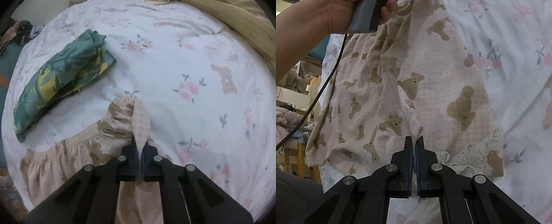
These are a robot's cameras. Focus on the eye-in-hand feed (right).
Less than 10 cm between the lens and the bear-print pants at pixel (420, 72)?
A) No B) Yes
A) No
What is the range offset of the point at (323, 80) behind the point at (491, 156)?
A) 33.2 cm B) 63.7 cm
A) 33.2 cm
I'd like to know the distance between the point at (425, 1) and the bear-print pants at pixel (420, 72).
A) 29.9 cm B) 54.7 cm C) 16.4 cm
C) 16.4 cm
